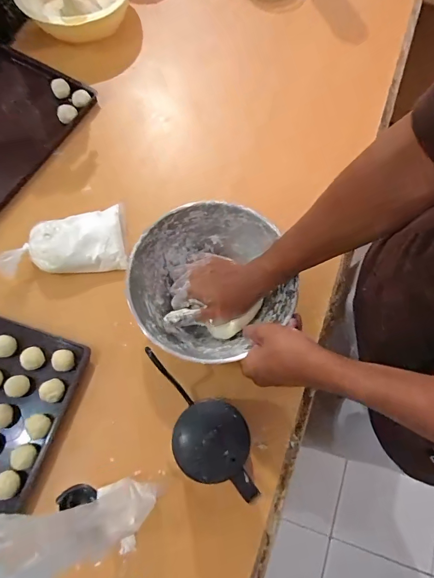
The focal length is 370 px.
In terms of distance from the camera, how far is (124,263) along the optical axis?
561 millimetres

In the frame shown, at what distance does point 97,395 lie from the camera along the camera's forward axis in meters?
0.505

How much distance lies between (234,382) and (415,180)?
12.97 inches

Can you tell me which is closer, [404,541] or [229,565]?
[229,565]

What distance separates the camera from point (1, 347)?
50.9 cm

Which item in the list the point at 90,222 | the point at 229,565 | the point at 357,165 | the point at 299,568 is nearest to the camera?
the point at 357,165

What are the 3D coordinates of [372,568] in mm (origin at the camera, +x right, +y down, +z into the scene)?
(452, 809, 1069)

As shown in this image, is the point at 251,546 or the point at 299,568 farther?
the point at 299,568

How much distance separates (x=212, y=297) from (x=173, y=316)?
5.9cm

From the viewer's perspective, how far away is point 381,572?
106.5cm

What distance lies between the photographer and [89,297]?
546 mm

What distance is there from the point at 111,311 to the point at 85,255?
0.297ft

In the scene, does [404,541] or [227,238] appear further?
[404,541]

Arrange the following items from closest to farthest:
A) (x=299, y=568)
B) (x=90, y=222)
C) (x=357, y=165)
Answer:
1. (x=357, y=165)
2. (x=90, y=222)
3. (x=299, y=568)

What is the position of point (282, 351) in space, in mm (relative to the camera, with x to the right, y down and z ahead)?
(70, 67, 394)

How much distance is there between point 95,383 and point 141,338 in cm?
8.6

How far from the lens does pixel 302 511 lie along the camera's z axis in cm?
111.4

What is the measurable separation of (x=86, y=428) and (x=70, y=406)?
0.120ft

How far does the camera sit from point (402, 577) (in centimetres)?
106.2

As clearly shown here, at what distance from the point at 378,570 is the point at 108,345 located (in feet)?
3.625

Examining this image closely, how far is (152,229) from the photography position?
0.503 meters

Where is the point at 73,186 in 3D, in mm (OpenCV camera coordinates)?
(-249, -177, 638)

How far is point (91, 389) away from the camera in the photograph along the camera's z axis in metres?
0.506
